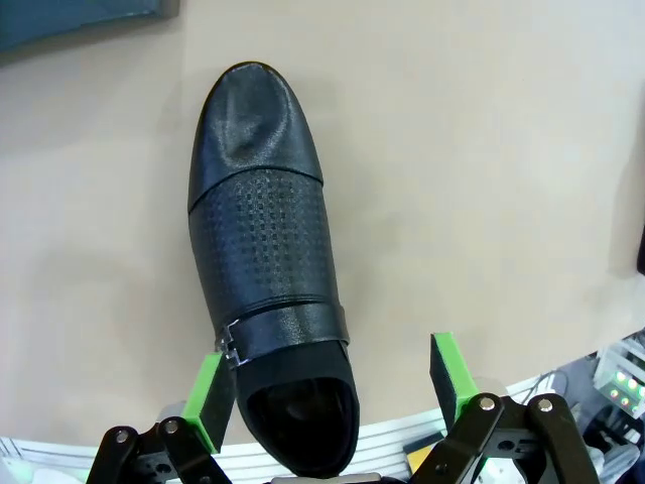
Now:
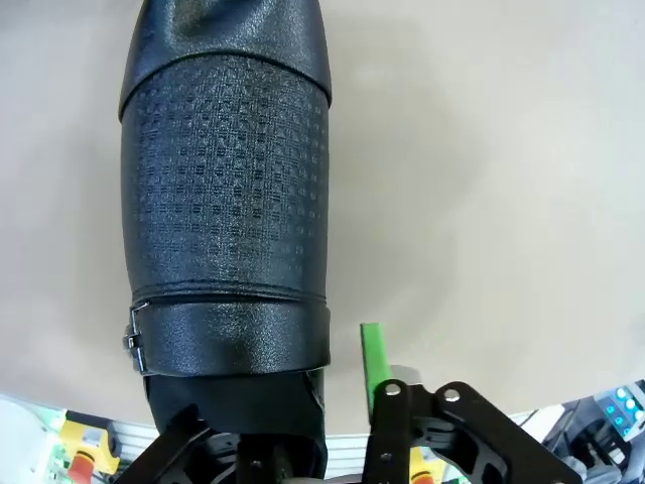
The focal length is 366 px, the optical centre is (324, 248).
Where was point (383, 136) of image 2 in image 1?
[356, 199]
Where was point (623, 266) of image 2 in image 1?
[556, 253]
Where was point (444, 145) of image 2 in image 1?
[396, 197]
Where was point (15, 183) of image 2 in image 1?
[91, 261]
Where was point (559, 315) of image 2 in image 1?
[511, 300]
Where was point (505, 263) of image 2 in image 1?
[456, 269]
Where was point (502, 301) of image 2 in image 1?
[461, 297]
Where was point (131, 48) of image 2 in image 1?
[194, 164]
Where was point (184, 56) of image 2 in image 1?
[238, 171]
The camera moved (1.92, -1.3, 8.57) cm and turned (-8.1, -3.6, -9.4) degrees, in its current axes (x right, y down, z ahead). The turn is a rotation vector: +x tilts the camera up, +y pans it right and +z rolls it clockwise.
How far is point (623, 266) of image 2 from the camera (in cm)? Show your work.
Match in image 1: (556, 253)
Lens distortion: too large to triangulate
Depth ≈ 22.0 cm
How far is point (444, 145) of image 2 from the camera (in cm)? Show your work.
Match in image 1: (396, 197)
Lens distortion: too large to triangulate
Depth ≈ 16.6 cm
